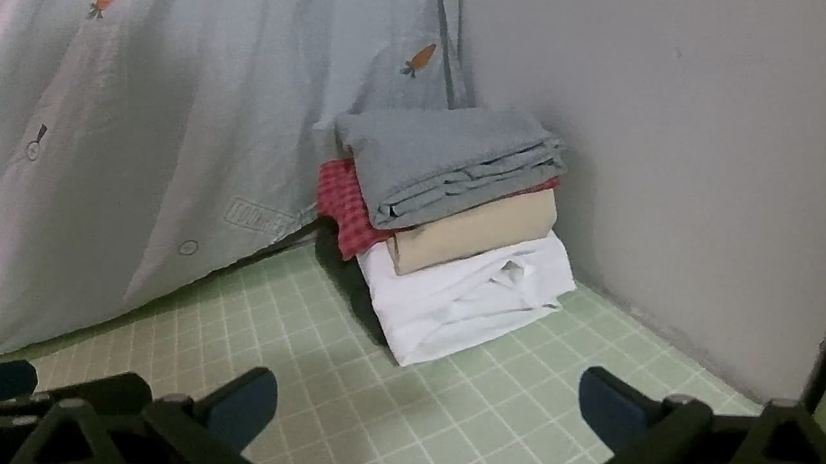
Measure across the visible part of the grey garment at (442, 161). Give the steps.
Actual size ≈ 23.2 cm
Edge pixels: (356, 173), (562, 145)
Size in the image = √((562 - 356)² + (173 - 145)²) = 208 px
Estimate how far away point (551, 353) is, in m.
0.496
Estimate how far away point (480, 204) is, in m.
0.500
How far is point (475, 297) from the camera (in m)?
0.497
